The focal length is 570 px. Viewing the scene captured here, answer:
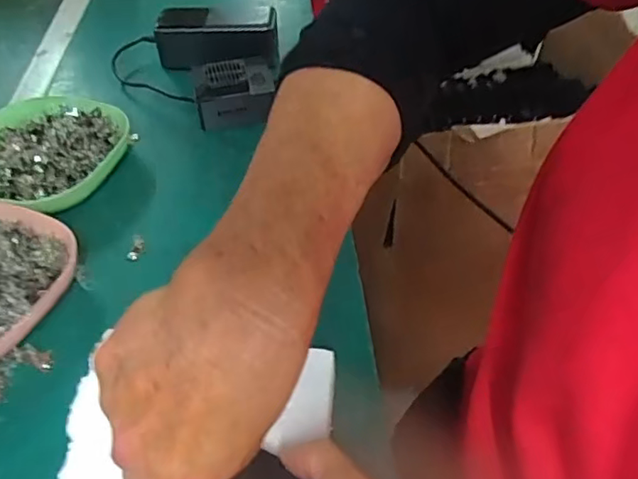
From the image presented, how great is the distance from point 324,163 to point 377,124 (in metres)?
0.037

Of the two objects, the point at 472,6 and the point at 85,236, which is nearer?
the point at 472,6

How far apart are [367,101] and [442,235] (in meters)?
0.650

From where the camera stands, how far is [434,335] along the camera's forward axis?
1.001 m

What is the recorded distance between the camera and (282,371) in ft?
0.693

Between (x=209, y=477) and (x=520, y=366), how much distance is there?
171 millimetres

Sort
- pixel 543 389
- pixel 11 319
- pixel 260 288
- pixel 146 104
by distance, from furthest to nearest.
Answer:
pixel 146 104 → pixel 11 319 → pixel 543 389 → pixel 260 288

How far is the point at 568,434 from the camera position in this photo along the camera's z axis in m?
0.276

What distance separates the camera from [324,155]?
0.242m

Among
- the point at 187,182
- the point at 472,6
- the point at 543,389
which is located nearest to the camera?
the point at 543,389

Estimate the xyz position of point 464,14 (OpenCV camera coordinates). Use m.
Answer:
(0.081, -0.127, 0.321)

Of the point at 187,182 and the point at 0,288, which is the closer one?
the point at 0,288

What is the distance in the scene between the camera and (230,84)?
532 mm

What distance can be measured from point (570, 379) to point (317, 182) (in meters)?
0.148

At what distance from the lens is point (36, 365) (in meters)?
0.370

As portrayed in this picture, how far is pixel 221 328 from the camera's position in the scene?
0.207 m

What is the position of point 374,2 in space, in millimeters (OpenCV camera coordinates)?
(29, -127, 302)

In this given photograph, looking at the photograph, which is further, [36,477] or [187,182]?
[187,182]

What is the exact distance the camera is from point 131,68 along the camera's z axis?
617mm

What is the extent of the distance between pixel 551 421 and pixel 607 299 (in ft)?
0.255

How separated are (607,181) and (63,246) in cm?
35.9

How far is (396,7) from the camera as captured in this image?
0.308 meters

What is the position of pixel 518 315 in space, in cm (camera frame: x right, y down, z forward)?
(10.3, 3.9, 30.2)
